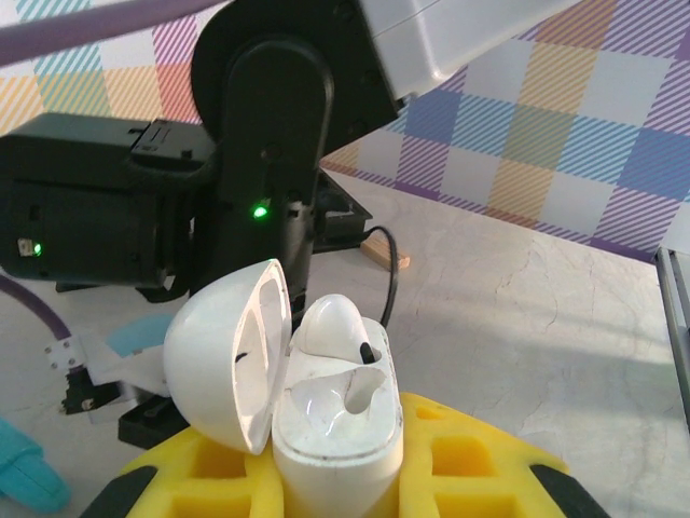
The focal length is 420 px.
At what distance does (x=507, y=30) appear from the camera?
0.494ft

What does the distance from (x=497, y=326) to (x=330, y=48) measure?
37.4 centimetres

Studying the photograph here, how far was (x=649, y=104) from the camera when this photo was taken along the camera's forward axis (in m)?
0.579

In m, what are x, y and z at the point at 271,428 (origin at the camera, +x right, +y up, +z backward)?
(-0.010, -0.026, -0.065)

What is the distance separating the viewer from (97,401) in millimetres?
218

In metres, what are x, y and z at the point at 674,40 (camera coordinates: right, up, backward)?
(0.432, 0.283, -0.541)

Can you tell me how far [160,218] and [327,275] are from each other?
33.1 cm

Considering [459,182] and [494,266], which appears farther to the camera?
[459,182]

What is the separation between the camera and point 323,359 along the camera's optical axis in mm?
77

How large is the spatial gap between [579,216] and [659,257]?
0.124m

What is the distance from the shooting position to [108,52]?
0.568 m

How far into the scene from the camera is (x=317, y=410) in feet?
0.210

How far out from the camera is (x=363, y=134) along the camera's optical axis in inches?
6.02

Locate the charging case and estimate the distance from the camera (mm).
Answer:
(336, 433), 60 mm

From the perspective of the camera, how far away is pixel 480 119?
2.288ft

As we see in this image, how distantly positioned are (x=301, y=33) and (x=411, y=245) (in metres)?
0.456

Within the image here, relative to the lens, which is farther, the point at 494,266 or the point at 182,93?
the point at 182,93

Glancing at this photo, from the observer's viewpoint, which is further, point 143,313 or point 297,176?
point 143,313
